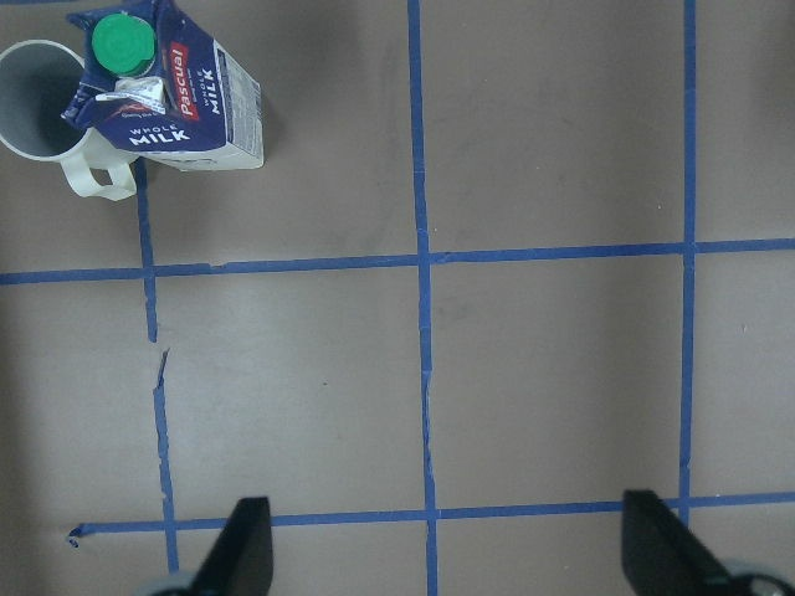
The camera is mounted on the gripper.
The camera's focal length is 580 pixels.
**Question:** Give me the range from the camera to the milk at pixel (169, 104). Give it in centimetres.
**Answer:** 31.9 centimetres.

**Question:** Which side of the fingers is the milk at pixel (169, 104) on, and how far over (centimetres)?
**Answer:** Left: 14.0 centimetres.

**Question:** in gripper-cam coordinates, is the milk at pixel (169, 104) an up move or a down move?
**Answer:** Up.

